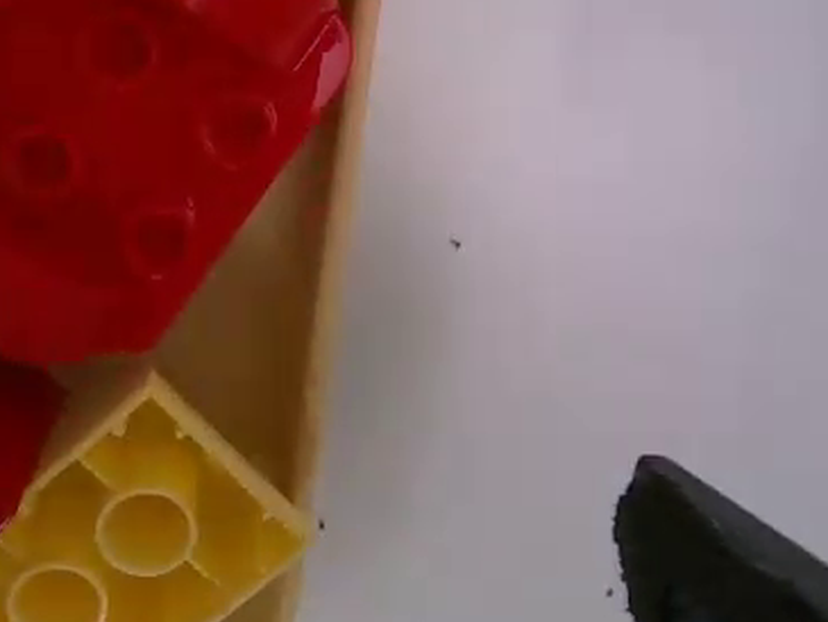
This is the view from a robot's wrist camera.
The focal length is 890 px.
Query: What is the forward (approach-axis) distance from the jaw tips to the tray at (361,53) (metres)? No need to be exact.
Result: around 0.04m
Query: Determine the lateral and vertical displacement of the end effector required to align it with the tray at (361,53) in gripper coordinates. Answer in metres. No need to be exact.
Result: 0.01m right, 0.04m up
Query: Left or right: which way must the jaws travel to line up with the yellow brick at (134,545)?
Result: left
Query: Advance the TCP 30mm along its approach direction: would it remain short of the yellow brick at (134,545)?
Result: nope
